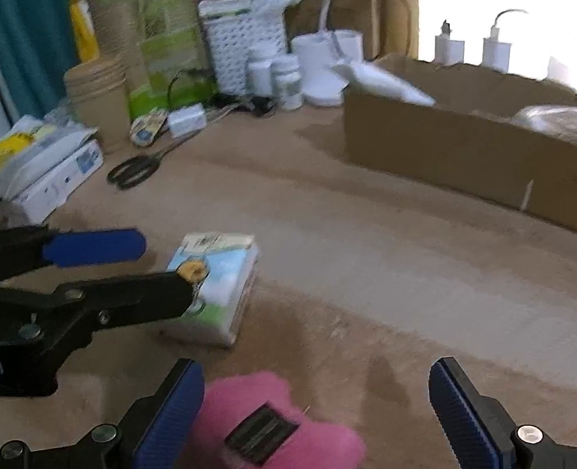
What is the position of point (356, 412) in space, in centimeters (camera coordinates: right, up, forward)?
(2.9, -7.7, 13.8)

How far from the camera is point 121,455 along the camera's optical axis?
6.4 centimetres

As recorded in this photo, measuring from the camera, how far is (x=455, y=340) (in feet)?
0.508

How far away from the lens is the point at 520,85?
24.9 cm

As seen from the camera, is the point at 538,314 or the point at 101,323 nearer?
the point at 101,323

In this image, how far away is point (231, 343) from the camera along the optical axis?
0.169 meters

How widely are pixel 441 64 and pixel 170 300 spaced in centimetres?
30.7

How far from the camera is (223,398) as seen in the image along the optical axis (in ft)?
0.426

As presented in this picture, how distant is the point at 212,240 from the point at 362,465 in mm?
141

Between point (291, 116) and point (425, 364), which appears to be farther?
point (291, 116)

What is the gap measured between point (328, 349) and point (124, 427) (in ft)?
0.363

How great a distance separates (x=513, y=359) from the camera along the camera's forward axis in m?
0.139

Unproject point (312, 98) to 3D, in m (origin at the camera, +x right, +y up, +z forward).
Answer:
(0.025, 0.158, 0.392)

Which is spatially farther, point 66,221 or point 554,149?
point 66,221

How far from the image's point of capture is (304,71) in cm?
39.8

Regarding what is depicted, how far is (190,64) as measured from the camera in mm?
407

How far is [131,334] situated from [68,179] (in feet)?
0.776

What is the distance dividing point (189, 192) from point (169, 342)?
146 millimetres

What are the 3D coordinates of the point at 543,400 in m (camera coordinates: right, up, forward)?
(0.117, -0.074, 0.119)

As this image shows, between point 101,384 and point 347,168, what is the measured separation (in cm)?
23.5

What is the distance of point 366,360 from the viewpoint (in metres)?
0.156

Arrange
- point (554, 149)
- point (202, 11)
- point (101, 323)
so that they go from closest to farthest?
1. point (101, 323)
2. point (554, 149)
3. point (202, 11)

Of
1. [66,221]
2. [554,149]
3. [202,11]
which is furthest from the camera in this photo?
[202,11]
